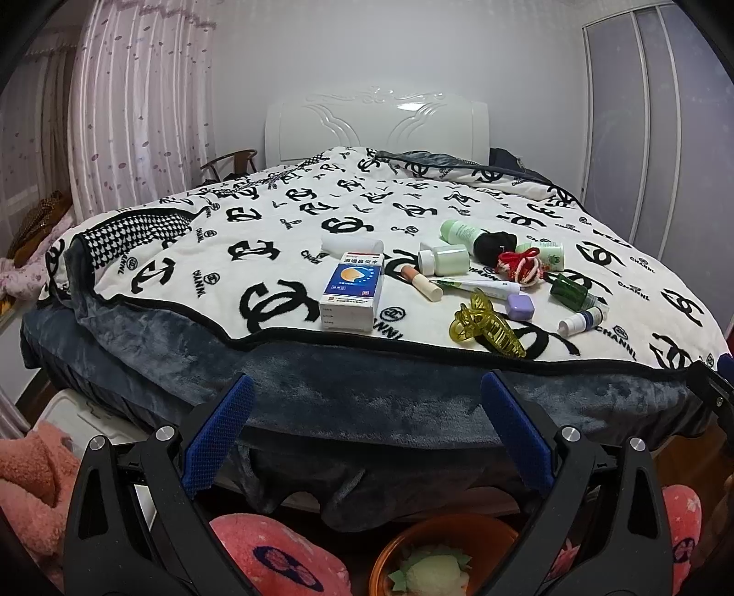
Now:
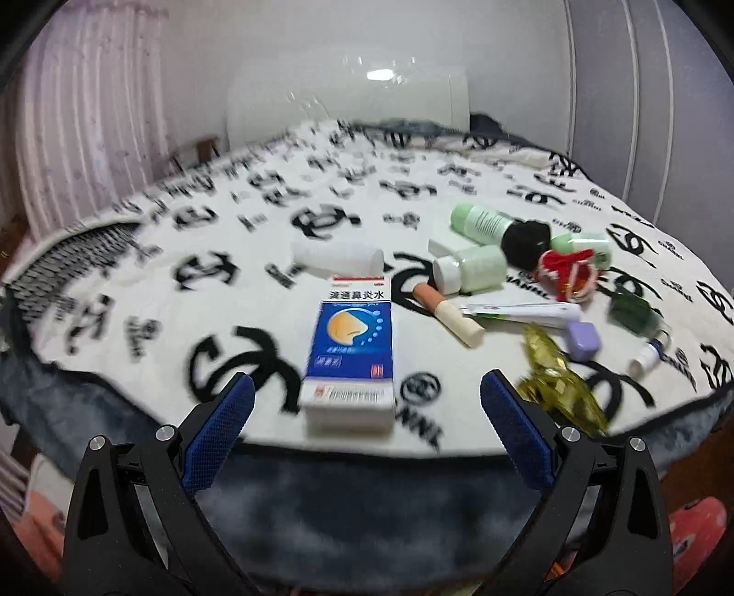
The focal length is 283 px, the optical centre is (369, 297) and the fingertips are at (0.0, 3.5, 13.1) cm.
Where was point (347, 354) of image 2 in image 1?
[349, 285]
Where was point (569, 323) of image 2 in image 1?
[509, 294]
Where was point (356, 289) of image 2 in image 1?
[361, 258]
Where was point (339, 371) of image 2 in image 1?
[343, 292]
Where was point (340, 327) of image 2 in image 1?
[347, 274]
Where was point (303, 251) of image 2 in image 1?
[328, 243]
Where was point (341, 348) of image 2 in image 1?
[346, 282]
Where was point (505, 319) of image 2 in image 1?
[458, 287]
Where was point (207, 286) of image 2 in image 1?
[255, 259]
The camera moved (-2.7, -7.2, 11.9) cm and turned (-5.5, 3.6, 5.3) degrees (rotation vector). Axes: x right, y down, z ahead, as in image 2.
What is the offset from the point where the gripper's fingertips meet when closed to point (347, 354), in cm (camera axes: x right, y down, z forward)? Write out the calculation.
Match in image 1: (349, 285)
Lens distortion: small
With the camera's turn undone = (349, 285) rotated by (5.5, -3.6, -5.3) degrees = (328, 260)
Disparity in y = 260 − 354 = -94 px
Pixels from centre = 260 − 297 = -37 px
Depth = (focal length × move down − pixels from centre × move ahead) ÷ disparity = (283 × (-7.2) − (-37) × 11.9) ÷ (-94) = (-2037.6 − (-440.3)) ÷ (-94) = -1597.3 ÷ (-94) = 17.0 cm
Right of the camera = (x − centre x) × depth ÷ focal length = (347 − 369) × 17.0 ÷ 283 = -1.3 cm
Down from the camera = (y − centre y) × depth ÷ focal length = (354 − 297) × 17.0 ÷ 283 = 3.4 cm
Offset = (right, down, depth) − fingertips = (-1.3, 3.4, 17.0) − (0.0, 3.5, 13.1) = (-1.3, -0.1, 3.9) cm
Between the fingers? no
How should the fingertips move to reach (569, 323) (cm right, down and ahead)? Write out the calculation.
Match in image 1: (509, 294)
Lens distortion: too large to triangulate
Depth by eye ≈ 20.0 cm
Right of the camera ≈ 17.4 cm
Down from the camera ≈ 2.3 cm
Offset = (right, down, depth) − fingertips = (17.4, 2.3, 20.0) − (0.0, 3.5, 13.1) = (17.4, -1.2, 6.9) cm
Between the fingers? no
